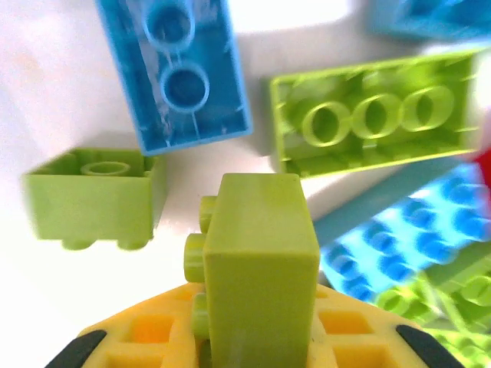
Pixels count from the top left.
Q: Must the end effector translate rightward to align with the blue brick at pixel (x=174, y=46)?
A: no
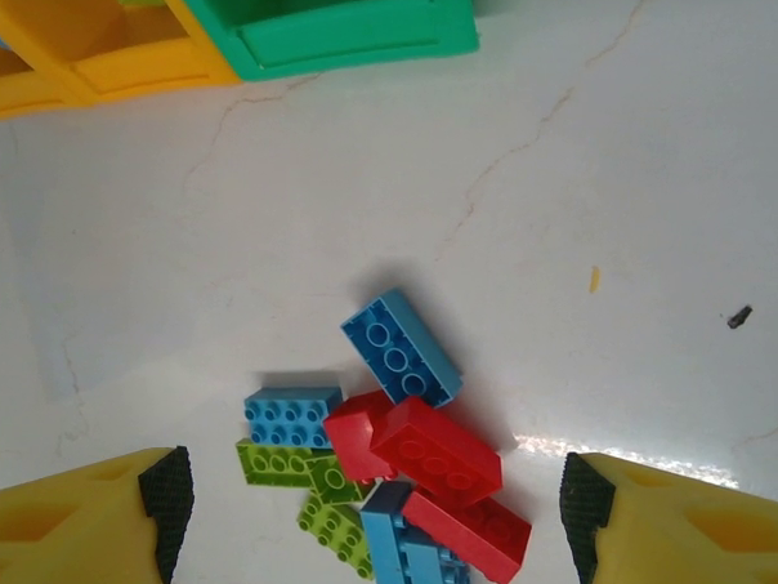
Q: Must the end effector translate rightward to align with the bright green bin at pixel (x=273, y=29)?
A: no
